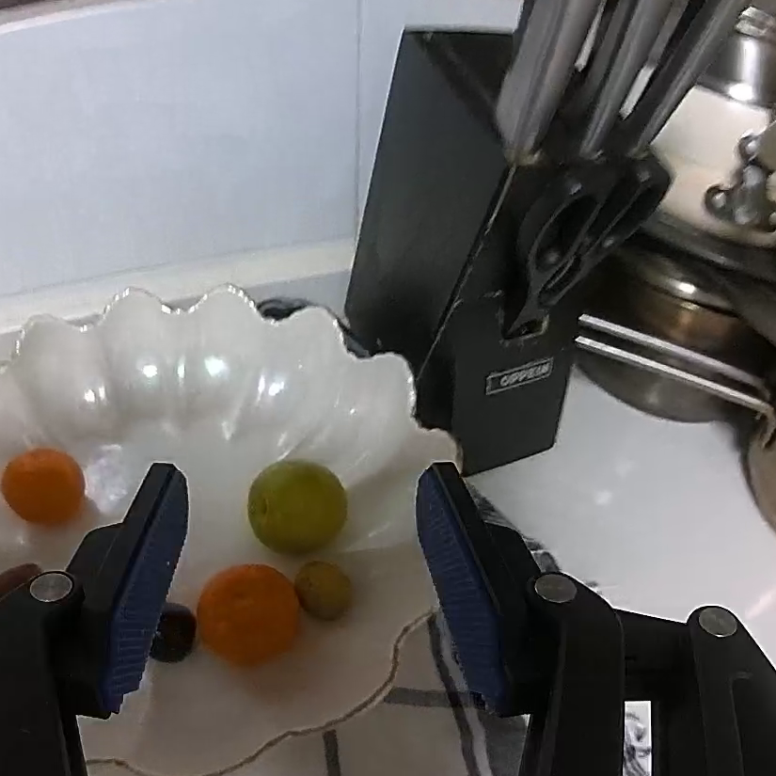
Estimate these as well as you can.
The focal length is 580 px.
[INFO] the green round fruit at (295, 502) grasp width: 0.047 m.
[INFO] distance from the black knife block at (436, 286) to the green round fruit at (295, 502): 0.121 m.
